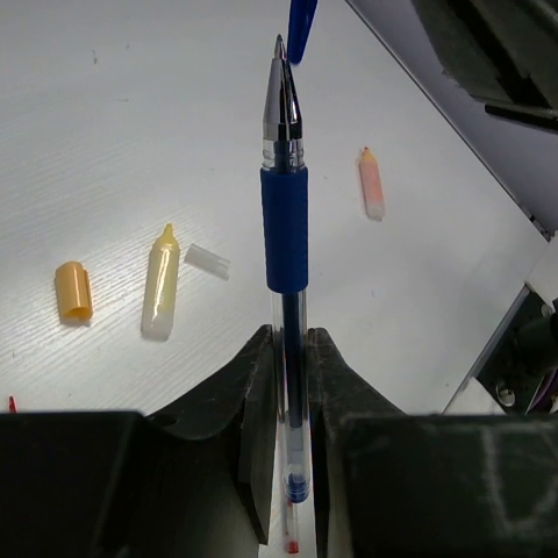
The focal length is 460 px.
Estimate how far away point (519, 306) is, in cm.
61.2
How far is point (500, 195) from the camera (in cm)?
71.1
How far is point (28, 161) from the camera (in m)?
0.375
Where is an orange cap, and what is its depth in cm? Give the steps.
Position in the image: (71, 278)
Opposite edges: (70, 261), (76, 319)
Span in the image = sqrt((76 - 70)^2 + (319 - 261)^2) = 58 px
Actual span: about 4.4 cm
Depth = focal length * actual span / span in the image = 460 * 4.4 / 58 = 34.9 cm
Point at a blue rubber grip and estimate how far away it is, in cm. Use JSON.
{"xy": [283, 191], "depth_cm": 9.7}
